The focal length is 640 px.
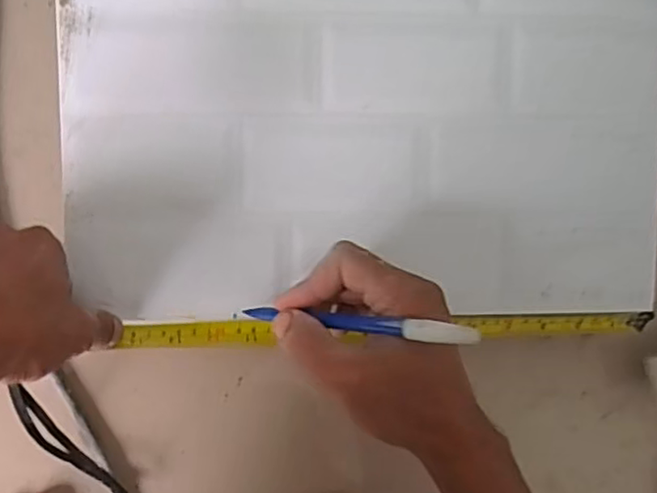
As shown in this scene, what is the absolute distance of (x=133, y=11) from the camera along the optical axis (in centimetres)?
41.4

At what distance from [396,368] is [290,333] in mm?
63

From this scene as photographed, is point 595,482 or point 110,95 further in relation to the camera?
point 595,482

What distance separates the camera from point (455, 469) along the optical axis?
345 mm

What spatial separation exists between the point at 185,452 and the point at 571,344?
30.5 centimetres

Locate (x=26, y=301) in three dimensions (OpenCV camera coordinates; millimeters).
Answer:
(-152, 27, 306)

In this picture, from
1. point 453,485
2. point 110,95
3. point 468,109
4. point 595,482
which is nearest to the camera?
point 453,485

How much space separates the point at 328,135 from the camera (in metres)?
0.43

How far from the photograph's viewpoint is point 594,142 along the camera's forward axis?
465 mm

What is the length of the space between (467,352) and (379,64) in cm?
22.6

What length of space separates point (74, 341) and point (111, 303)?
6.5 cm

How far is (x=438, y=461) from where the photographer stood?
0.35 meters

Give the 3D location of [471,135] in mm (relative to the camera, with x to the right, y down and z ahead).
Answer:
(91, -70, 449)

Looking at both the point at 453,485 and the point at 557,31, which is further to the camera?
the point at 557,31

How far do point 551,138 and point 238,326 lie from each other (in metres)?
0.24

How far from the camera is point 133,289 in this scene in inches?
15.91

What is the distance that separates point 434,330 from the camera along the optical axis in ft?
1.09

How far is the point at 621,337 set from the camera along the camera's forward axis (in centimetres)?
51.4

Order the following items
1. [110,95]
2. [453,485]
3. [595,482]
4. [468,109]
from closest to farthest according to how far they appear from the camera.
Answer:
[453,485]
[110,95]
[468,109]
[595,482]

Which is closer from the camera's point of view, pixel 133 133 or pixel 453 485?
pixel 453 485

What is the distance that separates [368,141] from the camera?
43.6 cm

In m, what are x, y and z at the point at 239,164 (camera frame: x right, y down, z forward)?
(-0.059, -0.052, 0.423)

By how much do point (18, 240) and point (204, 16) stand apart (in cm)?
18.9
